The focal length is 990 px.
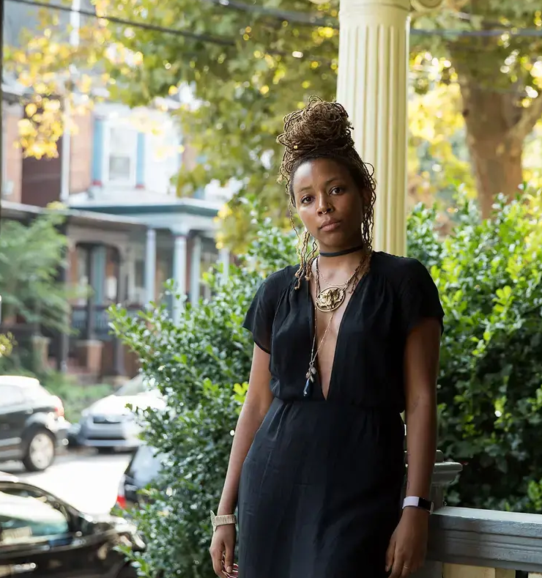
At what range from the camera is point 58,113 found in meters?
12.0

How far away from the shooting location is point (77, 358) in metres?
20.2

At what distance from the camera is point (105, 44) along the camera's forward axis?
11.3 meters

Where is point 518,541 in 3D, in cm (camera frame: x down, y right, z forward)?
(47, 46, 187)

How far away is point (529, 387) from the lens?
4.41 meters

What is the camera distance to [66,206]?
2103 cm

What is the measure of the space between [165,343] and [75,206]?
681 inches

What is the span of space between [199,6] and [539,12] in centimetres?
316

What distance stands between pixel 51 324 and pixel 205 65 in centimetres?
1062

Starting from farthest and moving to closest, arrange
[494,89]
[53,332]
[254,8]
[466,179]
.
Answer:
[53,332]
[466,179]
[494,89]
[254,8]

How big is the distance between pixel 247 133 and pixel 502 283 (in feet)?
17.1

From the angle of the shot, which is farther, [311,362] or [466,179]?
[466,179]

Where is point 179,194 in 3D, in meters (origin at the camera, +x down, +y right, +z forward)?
(-0.94, -0.91, 9.91)

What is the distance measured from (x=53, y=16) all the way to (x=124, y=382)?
1009cm

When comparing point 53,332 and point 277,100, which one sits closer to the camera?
point 277,100

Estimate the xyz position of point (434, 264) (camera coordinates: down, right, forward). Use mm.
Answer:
(-119, 804, 4875)

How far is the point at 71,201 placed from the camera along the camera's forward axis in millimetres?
21650

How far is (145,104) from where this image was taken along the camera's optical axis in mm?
9644

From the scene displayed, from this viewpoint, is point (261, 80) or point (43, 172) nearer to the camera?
point (261, 80)

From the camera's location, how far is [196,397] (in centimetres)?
479

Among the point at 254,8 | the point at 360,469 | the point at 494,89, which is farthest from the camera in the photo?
the point at 494,89

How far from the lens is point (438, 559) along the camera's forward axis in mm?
1982

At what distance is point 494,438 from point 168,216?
59.5 ft
